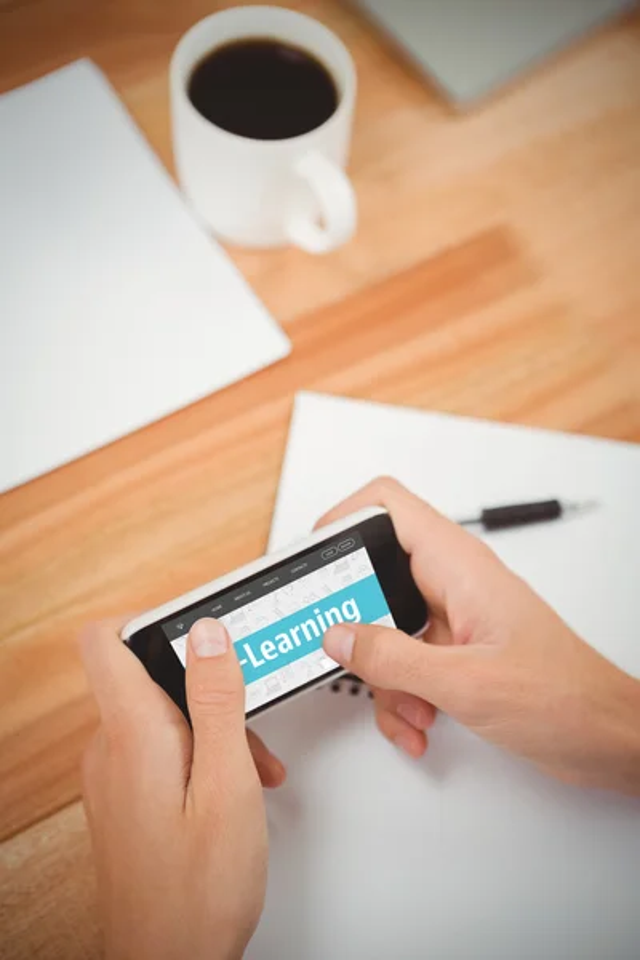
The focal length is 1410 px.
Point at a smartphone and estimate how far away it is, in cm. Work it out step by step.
Location: (288, 610)
Opposite edges: (144, 664), (407, 562)
Size in the image = √((407 − 144)² + (664 − 562)²) = 282 px
Physical size ≈ 12.1 cm
Distance from the camera = focal length × physical size / size in the image = 1410 × 12.1 / 282 = 60.5 cm
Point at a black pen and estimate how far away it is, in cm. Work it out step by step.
Location: (525, 514)
Opposite edges: (458, 522), (594, 504)
Size in the image = √((594 − 458)² + (522 − 504)²) = 137 px
Physical size ≈ 6.6 cm
Distance from the camera = focal length × physical size / size in the image = 1410 × 6.6 / 137 = 67.9 cm
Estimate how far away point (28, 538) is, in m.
0.662
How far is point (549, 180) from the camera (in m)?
0.751
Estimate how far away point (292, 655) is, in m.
0.608
